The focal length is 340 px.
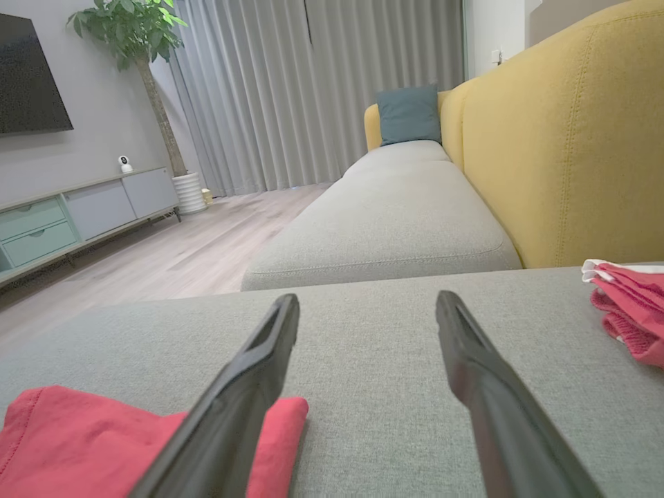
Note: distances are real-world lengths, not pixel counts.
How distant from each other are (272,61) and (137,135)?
4.923ft

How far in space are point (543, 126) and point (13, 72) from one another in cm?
314.8

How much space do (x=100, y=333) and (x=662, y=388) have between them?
60.6 centimetres

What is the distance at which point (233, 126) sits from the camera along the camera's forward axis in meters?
4.01

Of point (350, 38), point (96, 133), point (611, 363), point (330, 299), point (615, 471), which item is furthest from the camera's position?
point (350, 38)

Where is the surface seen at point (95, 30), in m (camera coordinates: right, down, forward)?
(-1.924, -1.786, 3.006)

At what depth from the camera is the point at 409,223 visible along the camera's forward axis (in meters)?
0.71

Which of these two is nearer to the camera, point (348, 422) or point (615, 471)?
point (615, 471)

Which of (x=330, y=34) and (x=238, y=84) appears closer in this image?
(x=330, y=34)

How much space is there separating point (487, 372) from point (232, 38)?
4330 millimetres

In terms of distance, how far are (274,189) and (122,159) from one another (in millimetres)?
1518

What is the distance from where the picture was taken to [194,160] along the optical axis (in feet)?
13.52

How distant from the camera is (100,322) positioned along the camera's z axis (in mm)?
523

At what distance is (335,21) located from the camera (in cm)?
340.0

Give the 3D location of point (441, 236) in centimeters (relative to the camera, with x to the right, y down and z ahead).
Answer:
(21.0, -2.5, 64.1)

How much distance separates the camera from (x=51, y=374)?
394 mm

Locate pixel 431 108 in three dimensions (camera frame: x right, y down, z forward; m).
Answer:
(0.755, -1.066, 2.612)

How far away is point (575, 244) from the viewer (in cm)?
49.3

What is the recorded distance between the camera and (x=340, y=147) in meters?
3.79

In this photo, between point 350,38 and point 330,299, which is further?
point 350,38

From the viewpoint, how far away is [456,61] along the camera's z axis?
10.692 feet

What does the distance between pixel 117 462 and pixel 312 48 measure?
3936 millimetres

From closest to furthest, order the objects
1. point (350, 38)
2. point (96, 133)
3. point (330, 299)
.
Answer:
point (330, 299) → point (96, 133) → point (350, 38)
